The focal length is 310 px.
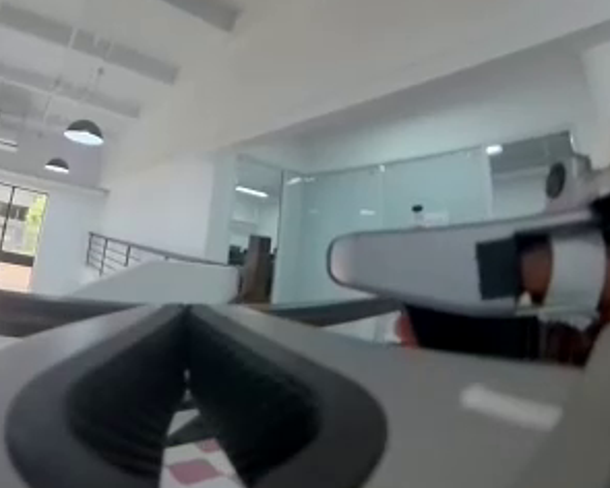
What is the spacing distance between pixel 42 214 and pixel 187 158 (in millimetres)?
3410

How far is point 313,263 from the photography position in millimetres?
4566

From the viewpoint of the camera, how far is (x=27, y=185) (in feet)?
13.635

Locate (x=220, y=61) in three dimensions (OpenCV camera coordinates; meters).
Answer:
(-0.896, -2.179, 3.224)

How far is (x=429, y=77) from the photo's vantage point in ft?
6.143

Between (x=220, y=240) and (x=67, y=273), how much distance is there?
3.522m

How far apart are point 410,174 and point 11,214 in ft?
21.579

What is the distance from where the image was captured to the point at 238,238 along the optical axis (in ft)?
14.806

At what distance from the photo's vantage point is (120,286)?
1.850 meters

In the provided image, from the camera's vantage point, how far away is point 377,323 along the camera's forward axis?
3.639 metres

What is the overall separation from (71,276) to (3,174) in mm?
2393

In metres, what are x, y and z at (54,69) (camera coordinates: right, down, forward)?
(-3.470, -2.417, 2.955)

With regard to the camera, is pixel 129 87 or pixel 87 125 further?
pixel 129 87

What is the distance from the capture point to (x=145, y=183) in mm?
4317

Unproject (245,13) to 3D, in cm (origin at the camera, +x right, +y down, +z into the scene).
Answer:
(-48.7, -253.0, 283.6)

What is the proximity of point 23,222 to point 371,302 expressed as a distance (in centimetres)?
609.6

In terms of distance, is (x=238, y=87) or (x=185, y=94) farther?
(x=185, y=94)

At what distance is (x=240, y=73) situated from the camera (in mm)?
2990

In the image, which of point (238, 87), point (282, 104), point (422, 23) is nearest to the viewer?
point (422, 23)

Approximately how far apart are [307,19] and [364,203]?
2.397 metres

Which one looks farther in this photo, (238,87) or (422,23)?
(238,87)

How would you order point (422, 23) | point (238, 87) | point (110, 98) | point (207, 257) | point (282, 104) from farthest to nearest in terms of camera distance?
1. point (110, 98)
2. point (207, 257)
3. point (238, 87)
4. point (282, 104)
5. point (422, 23)

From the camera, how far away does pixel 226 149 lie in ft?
10.991
